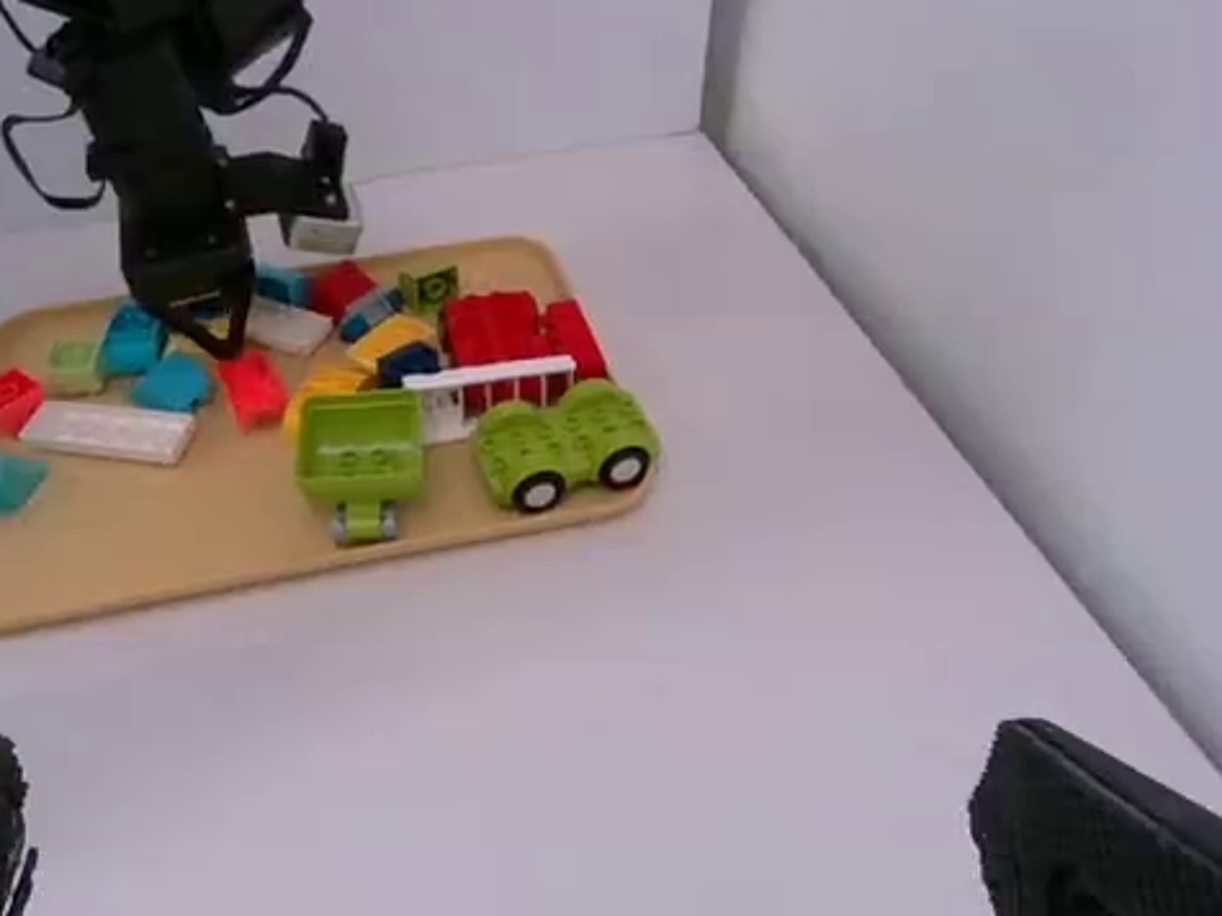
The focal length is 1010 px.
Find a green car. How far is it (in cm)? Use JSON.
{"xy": [533, 451], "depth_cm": 53.5}
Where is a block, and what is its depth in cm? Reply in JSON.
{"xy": [88, 428], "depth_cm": 57.9}
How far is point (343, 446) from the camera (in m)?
0.538
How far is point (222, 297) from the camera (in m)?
0.564
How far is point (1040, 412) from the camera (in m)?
0.534
